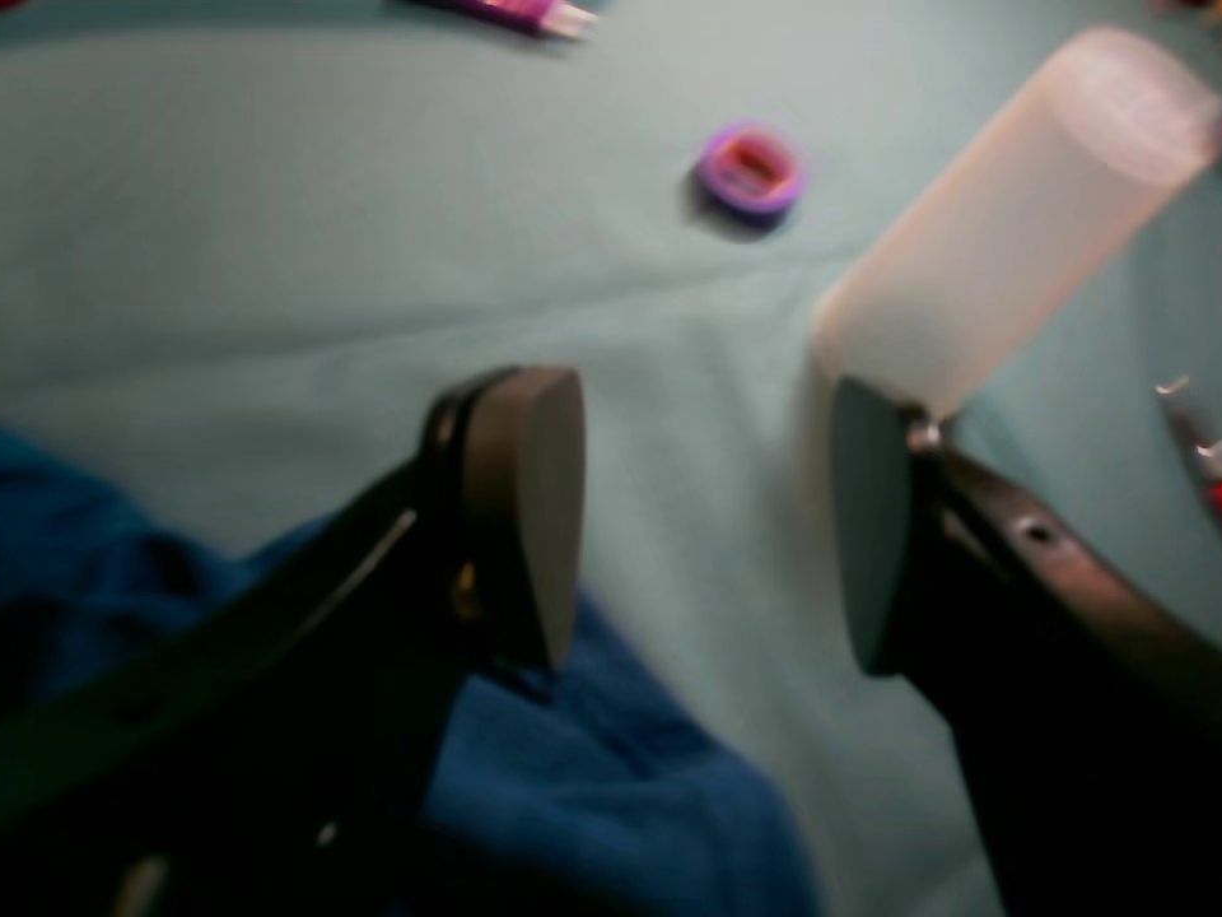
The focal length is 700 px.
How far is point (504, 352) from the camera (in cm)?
25.3
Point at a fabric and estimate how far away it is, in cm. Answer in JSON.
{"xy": [41, 583], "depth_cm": 17.2}
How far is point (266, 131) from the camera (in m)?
0.258
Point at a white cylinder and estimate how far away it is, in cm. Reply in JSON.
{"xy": [1092, 144], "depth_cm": 22.1}
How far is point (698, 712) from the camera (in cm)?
21.9
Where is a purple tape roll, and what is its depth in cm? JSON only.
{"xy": [747, 170], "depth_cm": 33.5}
